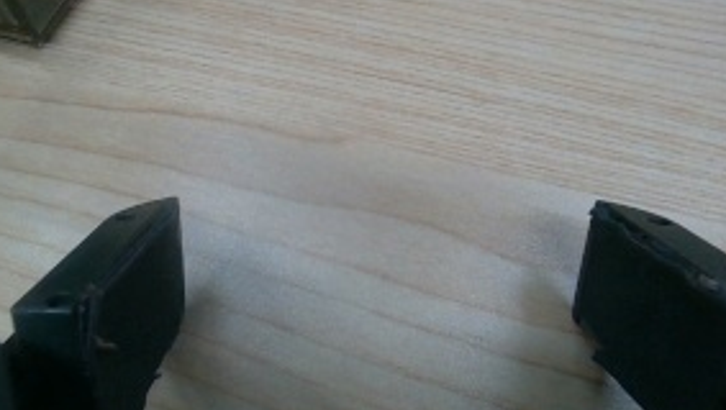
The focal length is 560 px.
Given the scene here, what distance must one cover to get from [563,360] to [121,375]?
0.248 feet

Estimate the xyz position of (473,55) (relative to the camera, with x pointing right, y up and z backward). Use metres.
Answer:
(0.026, 0.036, -0.137)

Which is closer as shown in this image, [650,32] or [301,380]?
[301,380]

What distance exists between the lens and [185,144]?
120 mm

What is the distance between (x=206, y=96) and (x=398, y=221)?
0.053 metres

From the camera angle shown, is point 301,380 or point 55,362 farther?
point 301,380

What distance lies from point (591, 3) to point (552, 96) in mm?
34

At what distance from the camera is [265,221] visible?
11.3 cm

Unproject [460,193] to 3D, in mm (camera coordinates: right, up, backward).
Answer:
(20, 2, -119)

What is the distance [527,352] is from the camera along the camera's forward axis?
0.339 ft

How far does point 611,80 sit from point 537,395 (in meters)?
0.077

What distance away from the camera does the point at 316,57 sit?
0.134m

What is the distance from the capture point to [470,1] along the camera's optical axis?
0.146 metres

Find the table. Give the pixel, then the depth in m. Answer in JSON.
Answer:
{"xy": [424, 98], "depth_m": 0.130}

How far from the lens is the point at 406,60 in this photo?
13.5 cm

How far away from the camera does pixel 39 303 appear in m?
0.058

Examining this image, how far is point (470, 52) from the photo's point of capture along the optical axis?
13.7 cm

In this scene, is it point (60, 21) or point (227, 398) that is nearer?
point (227, 398)
